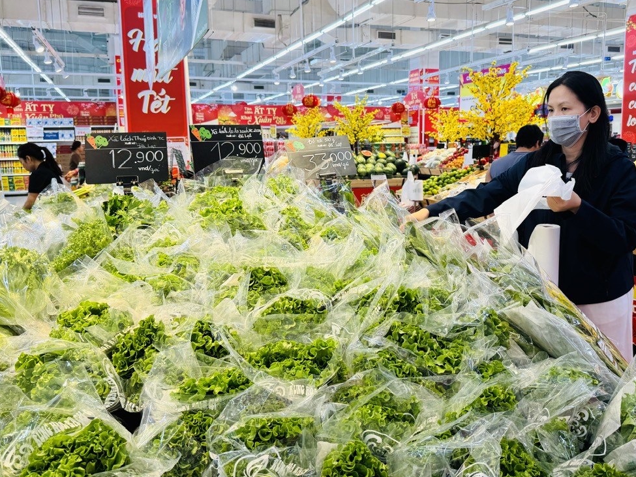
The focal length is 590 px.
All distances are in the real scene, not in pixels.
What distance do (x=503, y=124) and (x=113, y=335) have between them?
6.82 m

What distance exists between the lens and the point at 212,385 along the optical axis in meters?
1.07

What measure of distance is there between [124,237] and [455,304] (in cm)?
125

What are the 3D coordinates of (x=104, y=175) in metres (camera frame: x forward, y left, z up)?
(4.13, 1.45, 0.43)

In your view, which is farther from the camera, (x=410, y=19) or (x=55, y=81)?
(x=55, y=81)

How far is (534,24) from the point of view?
1681 cm

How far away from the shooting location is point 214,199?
2.59 meters

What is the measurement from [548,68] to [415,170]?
616 inches

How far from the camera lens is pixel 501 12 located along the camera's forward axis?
609 inches

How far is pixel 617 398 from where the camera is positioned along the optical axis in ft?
3.28

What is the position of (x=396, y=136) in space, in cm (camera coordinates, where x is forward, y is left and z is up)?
(2446, -328, 426)

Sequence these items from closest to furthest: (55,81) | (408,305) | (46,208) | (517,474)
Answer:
1. (517,474)
2. (408,305)
3. (46,208)
4. (55,81)

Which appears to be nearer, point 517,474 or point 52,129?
point 517,474

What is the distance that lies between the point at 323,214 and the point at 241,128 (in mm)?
2545

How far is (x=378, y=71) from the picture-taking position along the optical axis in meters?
29.4

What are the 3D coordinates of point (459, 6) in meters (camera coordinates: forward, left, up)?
(14.72, -3.61, 5.92)

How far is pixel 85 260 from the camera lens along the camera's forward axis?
1848 mm

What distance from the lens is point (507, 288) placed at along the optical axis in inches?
56.0

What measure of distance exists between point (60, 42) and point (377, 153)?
1696 centimetres

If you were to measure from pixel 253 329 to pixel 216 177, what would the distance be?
82.4 inches

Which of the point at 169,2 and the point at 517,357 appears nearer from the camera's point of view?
the point at 517,357

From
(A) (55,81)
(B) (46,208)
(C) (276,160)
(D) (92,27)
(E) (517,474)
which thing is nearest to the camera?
(E) (517,474)

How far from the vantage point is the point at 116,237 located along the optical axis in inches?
90.6
